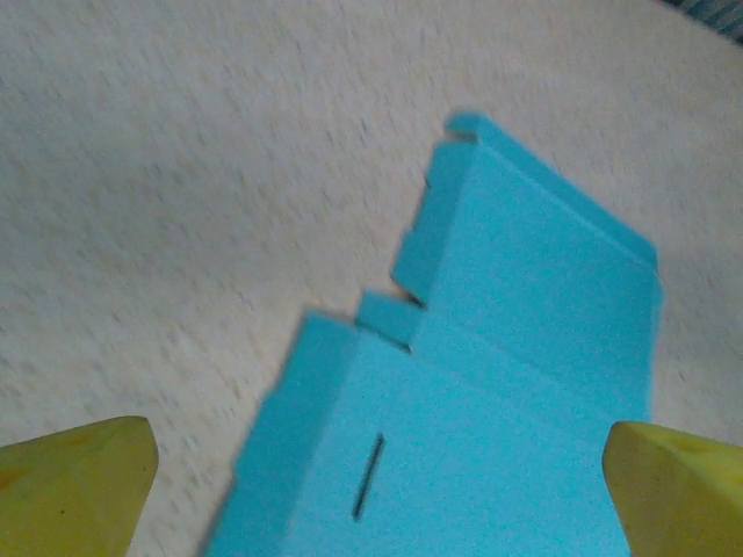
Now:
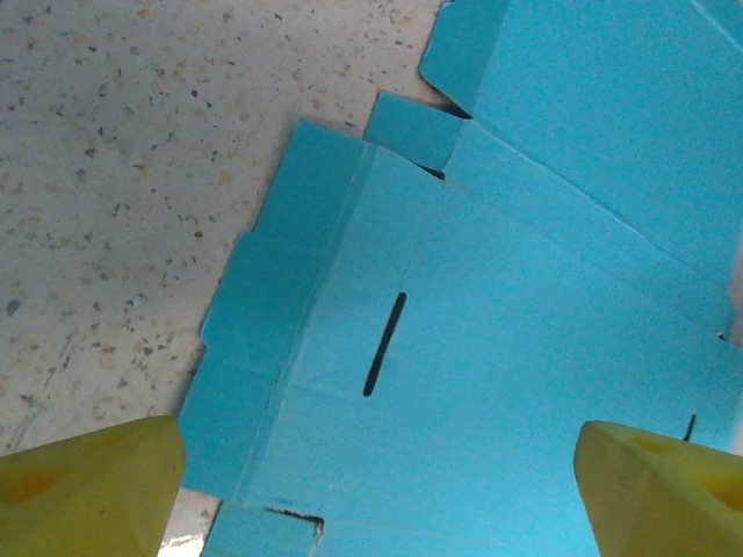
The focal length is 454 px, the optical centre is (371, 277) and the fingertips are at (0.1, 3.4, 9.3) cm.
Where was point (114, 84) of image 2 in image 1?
[191, 293]
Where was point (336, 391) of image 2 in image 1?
[333, 515]
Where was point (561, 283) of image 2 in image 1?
[503, 425]
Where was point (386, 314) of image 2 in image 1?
[370, 452]
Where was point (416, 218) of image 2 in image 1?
[391, 380]
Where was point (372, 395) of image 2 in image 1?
[360, 517]
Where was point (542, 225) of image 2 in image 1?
[484, 381]
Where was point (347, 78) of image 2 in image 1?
[342, 281]
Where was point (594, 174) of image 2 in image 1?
[519, 342]
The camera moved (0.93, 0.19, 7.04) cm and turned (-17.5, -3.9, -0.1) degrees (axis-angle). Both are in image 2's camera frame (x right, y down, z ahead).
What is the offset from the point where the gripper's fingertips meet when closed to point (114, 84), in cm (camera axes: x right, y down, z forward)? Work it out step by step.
Match in image 1: (191, 293)
Lens distortion: small
Corrected for the turn = (191, 293) rotated by (17.5, 3.9, 0.1) degrees = (220, 152)
Shift in x = 220 - 114 = 106 px
Pixels from centre = 220 - 371 = -151 px
Depth = (focal length * move right - pixels from centre * move ahead) / shift = (454 * 0.93 - (-151) * 7.04) / 106 = (422.22 - (-1063.04)) / 106 = 1485.26 / 106 = 14.0 cm
Right of the camera ≈ -8.0 cm
Down from the camera ≈ -6.1 cm
From the fingertips = (right, down, depth) - fingertips = (-8.0, -6.1, 14.0) - (0.1, 3.4, 9.3) = (-8.1, -9.5, 4.7) cm
Between the fingers? no
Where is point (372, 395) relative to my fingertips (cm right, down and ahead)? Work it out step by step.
Match in image 1: (360, 517)
Lens distortion: small, but there's too little parallax to triangulate reliably
Depth ≈ 17.0 cm
Right of the camera = (x - centre x) * depth / focal length = (372 - 371) * 17.0 / 454 = 0.0 cm
Down from the camera = (y - centre y) * depth / focal length = (395 - 277) * 17.0 / 454 = 4.4 cm
From the fingertips = (right, down, depth) - fingertips = (0.0, 4.4, 17.0) - (0.1, 3.4, 9.3) = (-0.1, 1.0, 7.7) cm
Between the fingers? no
